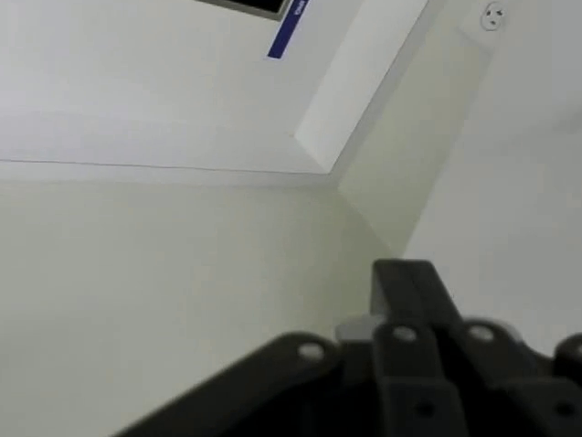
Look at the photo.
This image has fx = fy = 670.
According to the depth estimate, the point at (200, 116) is 963 mm from the camera.
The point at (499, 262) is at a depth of 549 mm.
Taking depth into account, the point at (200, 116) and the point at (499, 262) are 543 mm apart.
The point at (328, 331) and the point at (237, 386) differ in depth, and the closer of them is the point at (237, 386).
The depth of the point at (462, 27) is 880 mm.
